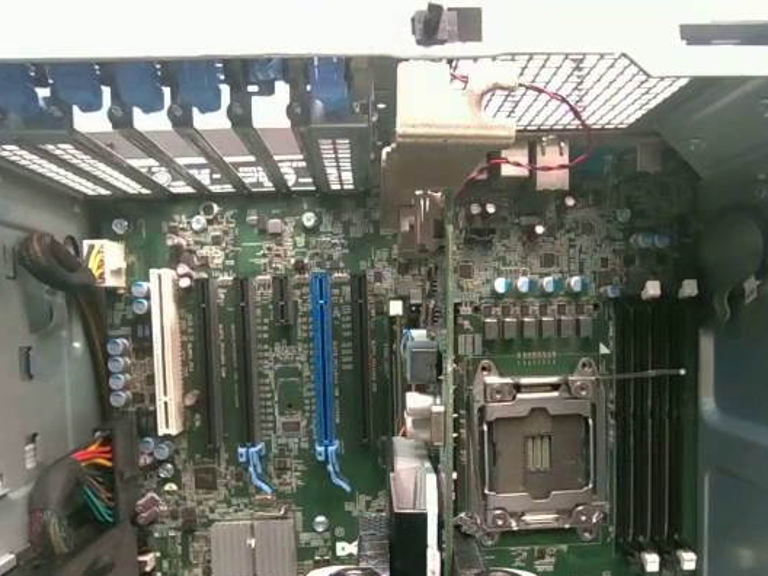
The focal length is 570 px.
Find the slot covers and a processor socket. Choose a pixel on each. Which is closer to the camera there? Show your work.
Slot covers: pixel (144, 104), depth ≈ 18.8 cm
Processor socket: pixel (534, 451), depth ≈ 31.5 cm
Comparison: 18.8 < 31.5
Closer: slot covers
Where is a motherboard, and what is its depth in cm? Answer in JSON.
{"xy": [282, 424], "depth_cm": 31.0}
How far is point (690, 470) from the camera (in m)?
0.32
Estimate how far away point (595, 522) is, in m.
0.32
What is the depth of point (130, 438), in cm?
29.9
